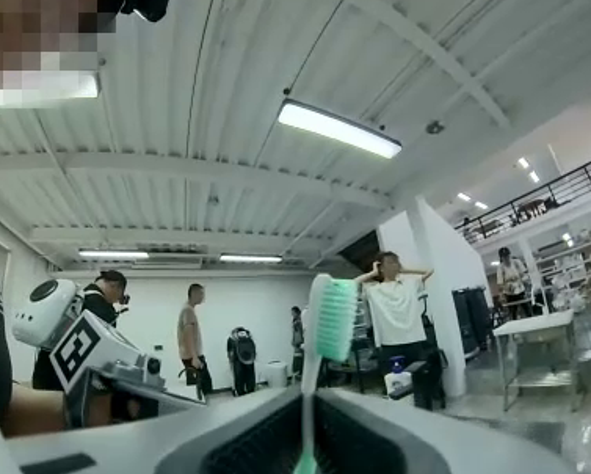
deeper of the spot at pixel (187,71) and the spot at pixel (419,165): The spot at pixel (419,165).
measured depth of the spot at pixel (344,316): 9 cm.
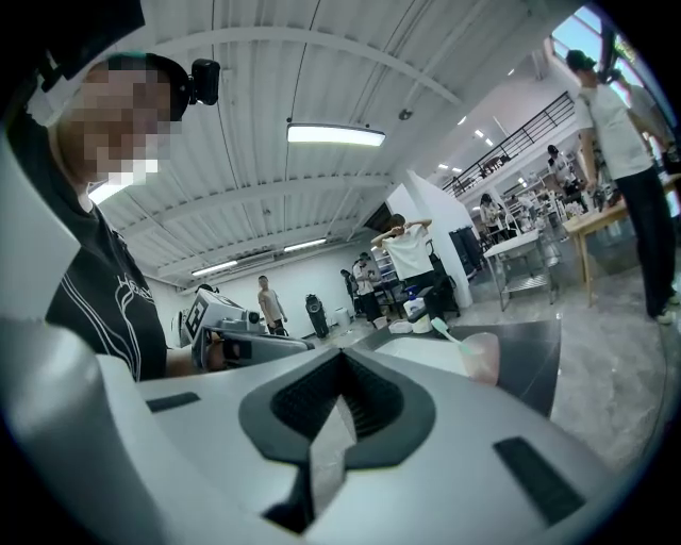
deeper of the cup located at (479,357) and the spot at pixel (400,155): The spot at pixel (400,155).
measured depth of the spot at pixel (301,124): 114 cm.
